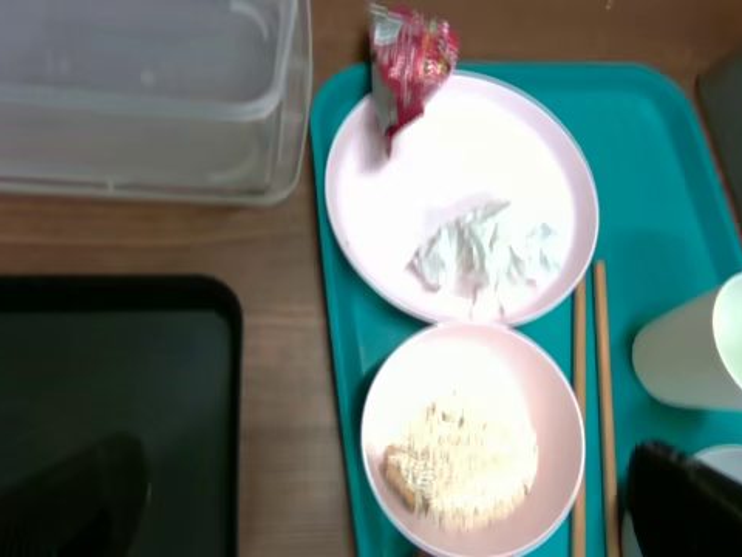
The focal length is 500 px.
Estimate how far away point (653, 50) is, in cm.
43.2
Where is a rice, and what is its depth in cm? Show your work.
Pixel: (461, 461)
Edges: (408, 507), (526, 415)
Span in pixels = √((526 - 408)² + (507 - 415)²) = 150 px
True span ≈ 8.7 cm
Distance = focal length · true span / span in pixels = 500 · 8.7 / 150 = 29.0 cm
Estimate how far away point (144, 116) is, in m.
0.23
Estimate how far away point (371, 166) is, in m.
0.34
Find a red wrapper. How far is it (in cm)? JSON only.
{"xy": [413, 39], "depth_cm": 34.6}
